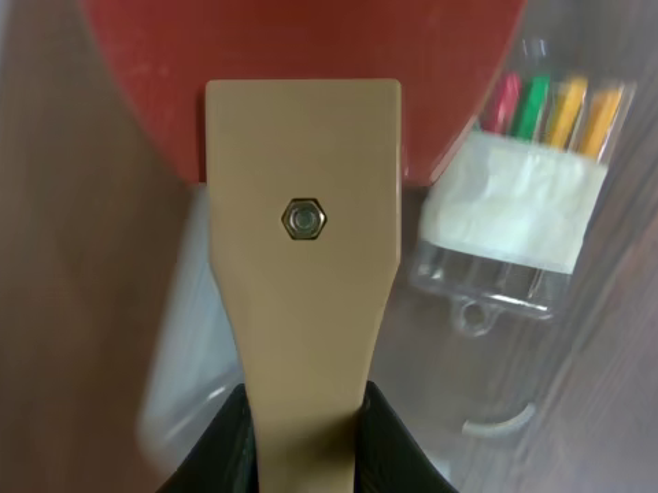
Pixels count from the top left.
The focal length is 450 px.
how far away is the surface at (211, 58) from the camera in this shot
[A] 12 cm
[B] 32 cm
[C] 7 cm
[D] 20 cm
C
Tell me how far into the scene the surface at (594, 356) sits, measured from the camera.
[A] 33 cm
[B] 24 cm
B
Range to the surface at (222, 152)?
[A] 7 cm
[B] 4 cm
A
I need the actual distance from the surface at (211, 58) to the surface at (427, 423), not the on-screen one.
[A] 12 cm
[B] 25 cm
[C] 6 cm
B
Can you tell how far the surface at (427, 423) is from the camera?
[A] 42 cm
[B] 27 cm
B
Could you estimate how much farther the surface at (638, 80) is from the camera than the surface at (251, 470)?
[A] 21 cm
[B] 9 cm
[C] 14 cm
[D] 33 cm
C
